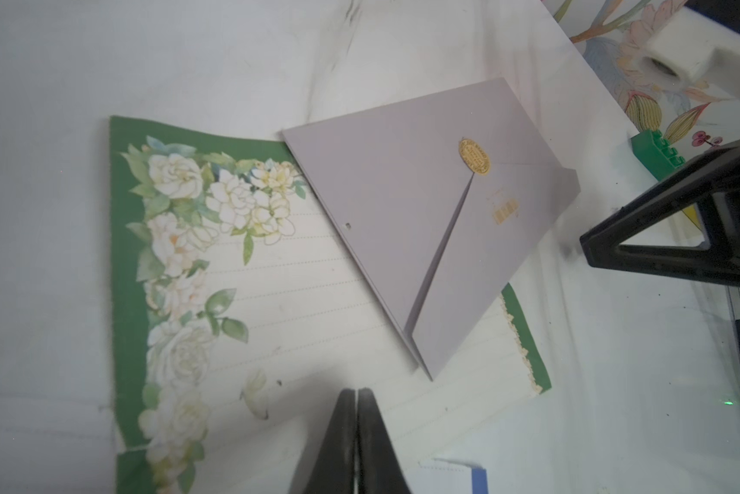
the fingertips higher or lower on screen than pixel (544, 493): higher
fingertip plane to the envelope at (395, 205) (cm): 7
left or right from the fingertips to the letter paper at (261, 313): left
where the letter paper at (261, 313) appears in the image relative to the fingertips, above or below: above
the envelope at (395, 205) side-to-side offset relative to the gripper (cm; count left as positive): -2
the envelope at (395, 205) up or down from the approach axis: up
